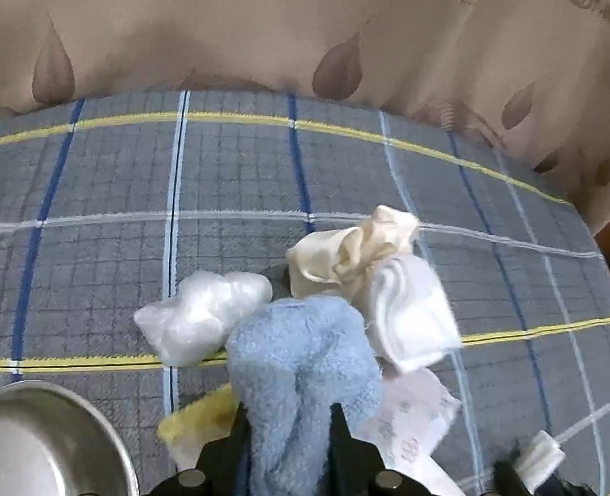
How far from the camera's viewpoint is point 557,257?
377 millimetres

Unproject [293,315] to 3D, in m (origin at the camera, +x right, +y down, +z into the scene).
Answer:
(-0.005, 0.026, 0.135)

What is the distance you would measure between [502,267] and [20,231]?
0.429 metres

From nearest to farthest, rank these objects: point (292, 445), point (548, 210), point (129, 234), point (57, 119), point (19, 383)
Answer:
point (292, 445), point (19, 383), point (129, 234), point (57, 119), point (548, 210)

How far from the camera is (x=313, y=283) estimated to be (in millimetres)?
206

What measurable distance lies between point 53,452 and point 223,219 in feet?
0.614

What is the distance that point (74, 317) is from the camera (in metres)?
0.179

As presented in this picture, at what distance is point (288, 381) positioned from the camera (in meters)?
0.116

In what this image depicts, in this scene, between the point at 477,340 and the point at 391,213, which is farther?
the point at 477,340

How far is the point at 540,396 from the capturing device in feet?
0.804

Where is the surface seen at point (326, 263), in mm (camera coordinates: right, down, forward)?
(12, 9, 192)

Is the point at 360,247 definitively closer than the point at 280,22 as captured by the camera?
Yes

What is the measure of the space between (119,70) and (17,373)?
0.269m

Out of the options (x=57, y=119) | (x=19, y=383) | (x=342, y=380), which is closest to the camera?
(x=342, y=380)

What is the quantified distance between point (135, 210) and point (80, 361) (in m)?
0.114

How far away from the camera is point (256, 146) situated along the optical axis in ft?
0.974

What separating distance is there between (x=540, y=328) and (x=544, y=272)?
0.295ft

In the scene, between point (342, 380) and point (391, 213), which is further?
point (391, 213)

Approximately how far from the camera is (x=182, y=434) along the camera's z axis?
0.136 m

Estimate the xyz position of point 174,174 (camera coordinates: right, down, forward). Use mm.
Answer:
(-101, -61, 259)

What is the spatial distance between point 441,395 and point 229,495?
0.170 m

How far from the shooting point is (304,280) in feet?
0.687

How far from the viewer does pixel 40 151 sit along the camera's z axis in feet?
0.778
